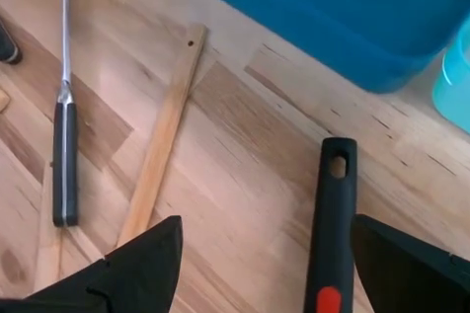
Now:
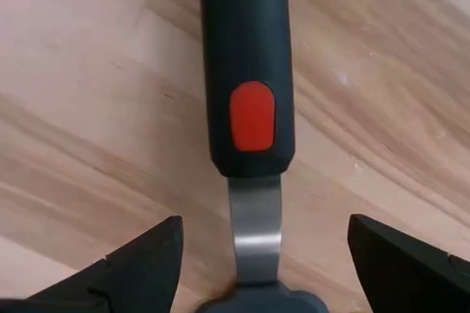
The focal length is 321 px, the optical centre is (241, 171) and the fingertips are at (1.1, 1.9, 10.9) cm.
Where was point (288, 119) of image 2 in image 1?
[348, 311]
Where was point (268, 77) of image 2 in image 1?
[340, 286]
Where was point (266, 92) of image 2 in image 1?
[337, 294]
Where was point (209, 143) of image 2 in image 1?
[303, 312]
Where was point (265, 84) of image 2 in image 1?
[338, 290]
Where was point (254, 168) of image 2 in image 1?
out of view
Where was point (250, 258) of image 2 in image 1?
out of view
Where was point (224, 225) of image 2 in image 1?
out of view
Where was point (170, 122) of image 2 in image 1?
[282, 291]
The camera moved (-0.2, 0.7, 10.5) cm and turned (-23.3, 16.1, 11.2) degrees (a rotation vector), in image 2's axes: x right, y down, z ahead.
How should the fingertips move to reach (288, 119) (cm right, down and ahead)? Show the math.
Match in image 1: (348, 311)
Lens distortion: small, but the shift is too small to rely on once the turn is undone
Depth by eye ≈ 9.6 cm
Right of the camera = (x - centre x) · depth / focal length = (288 - 241) · 9.6 / 321 = 1.4 cm
Down from the camera = (y - centre y) · depth / focal length = (119 - 171) · 9.6 / 321 = -1.6 cm
Offset = (right, down, depth) - fingertips = (1.4, -1.6, 9.6) - (1.1, 1.9, 10.9) = (0.3, -3.5, -1.3) cm
Between the fingers? no
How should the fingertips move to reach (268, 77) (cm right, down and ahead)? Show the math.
Match in image 1: (340, 286)
Lens distortion: small
Without the rotation = (340, 286) rotated by (23.3, -16.1, -11.2) degrees = (250, 138)
Shift in y = 138 - 77 = 61 px
Pixels from centre = 138 - 171 = -33 px
Depth = (focal length · move down - pixels from centre · move ahead) / shift = (321 · 0.7 - (-33) · 10.5) / 61 = (224.7 - (-346.5)) / 61 = 571.2 / 61 = 9.4 cm
Right of the camera = (x - centre x) · depth / focal length = (268 - 241) · 9.4 / 321 = 0.8 cm
Down from the camera = (y - centre y) · depth / focal length = (77 - 171) · 9.4 / 321 = -2.8 cm
Offset = (right, down, depth) - fingertips = (0.8, -2.8, 9.4) - (1.1, 1.9, 10.9) = (-0.3, -4.7, -1.5) cm
Between the fingers? no
